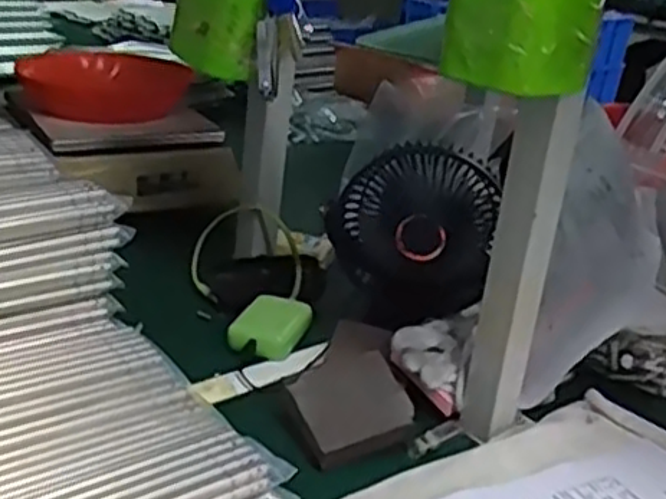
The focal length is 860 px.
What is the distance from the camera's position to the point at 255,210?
2.678 ft

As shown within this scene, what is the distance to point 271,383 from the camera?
705mm

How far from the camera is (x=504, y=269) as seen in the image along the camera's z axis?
2.010 ft

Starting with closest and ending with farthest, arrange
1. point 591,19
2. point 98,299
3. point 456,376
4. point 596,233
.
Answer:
point 591,19 → point 98,299 → point 456,376 → point 596,233

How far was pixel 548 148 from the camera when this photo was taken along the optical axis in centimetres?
56.6

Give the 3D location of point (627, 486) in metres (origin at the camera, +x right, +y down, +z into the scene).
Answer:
(0.212, 0.171, 0.634)

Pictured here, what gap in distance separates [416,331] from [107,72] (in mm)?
636

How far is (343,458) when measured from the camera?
0.609 metres

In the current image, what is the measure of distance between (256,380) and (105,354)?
18.1 cm

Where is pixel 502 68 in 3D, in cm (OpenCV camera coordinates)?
(9.7, -10.4, 49.3)

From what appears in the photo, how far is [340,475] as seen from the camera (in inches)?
23.83

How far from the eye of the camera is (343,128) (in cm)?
144.1

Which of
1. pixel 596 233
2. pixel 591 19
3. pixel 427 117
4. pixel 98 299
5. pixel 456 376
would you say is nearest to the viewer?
pixel 591 19

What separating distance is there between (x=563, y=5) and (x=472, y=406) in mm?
318

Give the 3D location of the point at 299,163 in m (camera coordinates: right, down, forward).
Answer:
(-0.055, -0.142, 1.407)

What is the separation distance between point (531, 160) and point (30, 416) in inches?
13.90

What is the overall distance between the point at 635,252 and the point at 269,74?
0.320 meters

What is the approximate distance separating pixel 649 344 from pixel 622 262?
0.107 m

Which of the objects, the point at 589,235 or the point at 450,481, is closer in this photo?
the point at 450,481

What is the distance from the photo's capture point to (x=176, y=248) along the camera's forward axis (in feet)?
3.328

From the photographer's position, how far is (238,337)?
0.734 meters

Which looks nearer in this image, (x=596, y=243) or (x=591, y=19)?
(x=591, y=19)

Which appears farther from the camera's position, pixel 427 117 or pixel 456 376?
pixel 427 117
